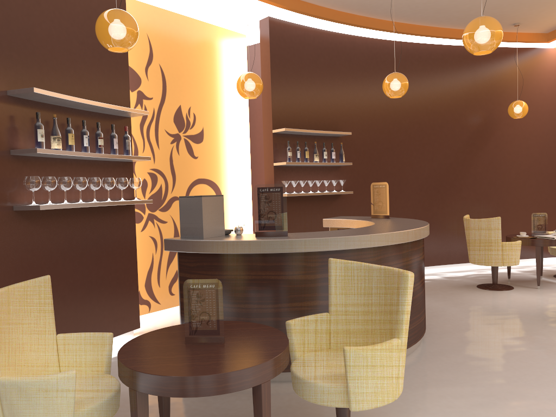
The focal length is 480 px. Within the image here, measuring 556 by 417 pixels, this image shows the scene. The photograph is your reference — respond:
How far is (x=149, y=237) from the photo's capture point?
5.93 metres

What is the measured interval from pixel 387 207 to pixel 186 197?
251 centimetres

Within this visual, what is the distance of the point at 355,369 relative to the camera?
2371 mm

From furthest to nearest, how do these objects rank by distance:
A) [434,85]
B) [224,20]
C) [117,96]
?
1. [434,85]
2. [224,20]
3. [117,96]

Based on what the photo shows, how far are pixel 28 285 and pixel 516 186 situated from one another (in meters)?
8.05

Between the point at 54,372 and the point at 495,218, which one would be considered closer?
the point at 54,372

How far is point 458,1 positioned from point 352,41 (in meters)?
1.57

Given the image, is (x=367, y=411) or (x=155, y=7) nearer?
(x=367, y=411)

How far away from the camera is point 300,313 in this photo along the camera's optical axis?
362cm

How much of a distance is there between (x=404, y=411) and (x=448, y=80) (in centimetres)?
639

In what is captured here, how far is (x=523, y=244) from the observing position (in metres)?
6.66

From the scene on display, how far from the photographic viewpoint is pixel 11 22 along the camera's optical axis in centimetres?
365

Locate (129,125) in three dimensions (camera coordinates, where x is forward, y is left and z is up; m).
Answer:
(4.83, 1.49, 0.84)

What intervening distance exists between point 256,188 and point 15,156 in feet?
6.08

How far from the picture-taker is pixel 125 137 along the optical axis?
4601 millimetres

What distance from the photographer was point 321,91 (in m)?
7.08

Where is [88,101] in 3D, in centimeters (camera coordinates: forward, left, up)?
(407, 160, 90)

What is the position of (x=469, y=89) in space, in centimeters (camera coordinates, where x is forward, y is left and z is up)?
(820, -327, 202)

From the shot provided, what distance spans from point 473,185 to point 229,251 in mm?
6003

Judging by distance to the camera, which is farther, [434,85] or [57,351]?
[434,85]

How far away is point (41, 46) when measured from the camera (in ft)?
12.9

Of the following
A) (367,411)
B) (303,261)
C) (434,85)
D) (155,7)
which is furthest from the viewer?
(434,85)

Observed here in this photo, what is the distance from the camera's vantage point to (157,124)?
19.7 ft
